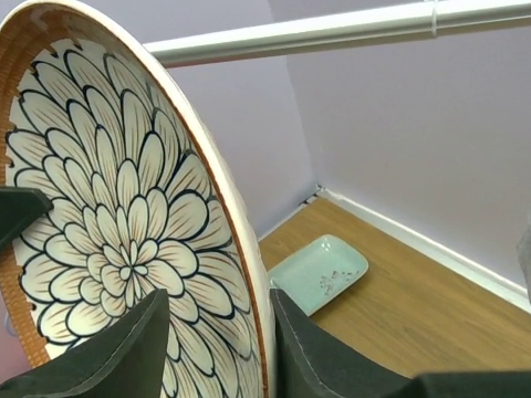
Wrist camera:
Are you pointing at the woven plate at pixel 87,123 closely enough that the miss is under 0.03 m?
Nope.
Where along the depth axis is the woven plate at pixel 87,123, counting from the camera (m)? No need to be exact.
I'd say 0.20 m.
